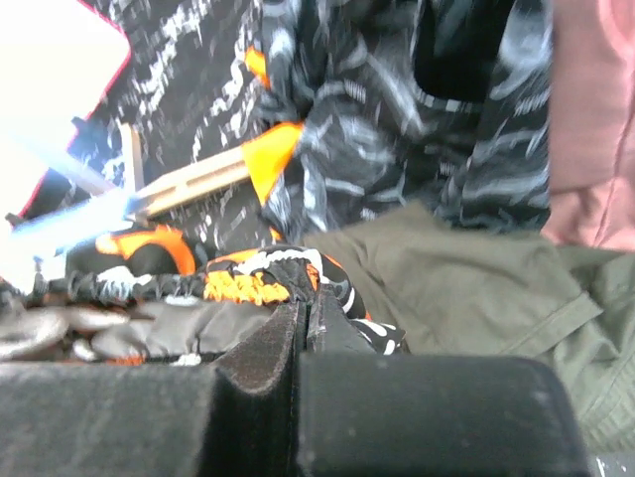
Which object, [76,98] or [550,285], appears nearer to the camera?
[550,285]

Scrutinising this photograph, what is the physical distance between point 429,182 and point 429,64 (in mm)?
204

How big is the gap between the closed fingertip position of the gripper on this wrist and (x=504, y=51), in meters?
0.14

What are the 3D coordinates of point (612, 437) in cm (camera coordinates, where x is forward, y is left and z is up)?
(29.3, -21.0, -14.2)

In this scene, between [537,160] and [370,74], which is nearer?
[537,160]

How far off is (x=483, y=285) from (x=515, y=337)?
4.5 centimetres

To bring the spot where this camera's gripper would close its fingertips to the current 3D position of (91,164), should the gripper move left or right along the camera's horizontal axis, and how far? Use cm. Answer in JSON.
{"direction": "left", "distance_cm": 31.7}

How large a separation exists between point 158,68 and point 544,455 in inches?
28.99

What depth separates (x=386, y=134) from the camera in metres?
0.41

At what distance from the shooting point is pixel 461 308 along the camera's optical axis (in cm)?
34.0

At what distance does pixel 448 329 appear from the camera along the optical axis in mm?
343

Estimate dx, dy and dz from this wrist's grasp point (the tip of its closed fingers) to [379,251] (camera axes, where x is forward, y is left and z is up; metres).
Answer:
(0.224, -0.056, 0.007)

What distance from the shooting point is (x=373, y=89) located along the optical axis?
35.0 centimetres

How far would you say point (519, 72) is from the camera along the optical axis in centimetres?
19.9

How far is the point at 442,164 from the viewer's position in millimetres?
388

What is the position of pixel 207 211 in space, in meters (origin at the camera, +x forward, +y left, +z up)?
(0.538, 0.135, 0.034)

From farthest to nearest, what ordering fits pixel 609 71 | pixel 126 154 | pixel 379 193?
pixel 126 154 > pixel 379 193 > pixel 609 71

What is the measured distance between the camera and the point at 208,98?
2.008ft

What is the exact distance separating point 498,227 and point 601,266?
0.09m

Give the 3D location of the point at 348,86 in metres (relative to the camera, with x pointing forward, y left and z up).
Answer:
(0.377, -0.028, 0.133)

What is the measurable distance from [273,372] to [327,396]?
0.04m

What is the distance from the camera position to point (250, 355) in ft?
0.28

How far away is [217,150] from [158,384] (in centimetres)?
56.5

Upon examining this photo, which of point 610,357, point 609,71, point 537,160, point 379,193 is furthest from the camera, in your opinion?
point 379,193

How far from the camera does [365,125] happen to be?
421 mm

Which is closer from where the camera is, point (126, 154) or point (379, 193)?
point (379, 193)

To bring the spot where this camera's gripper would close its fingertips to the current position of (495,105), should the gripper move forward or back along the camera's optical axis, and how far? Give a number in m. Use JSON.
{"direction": "forward", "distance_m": 0.072}
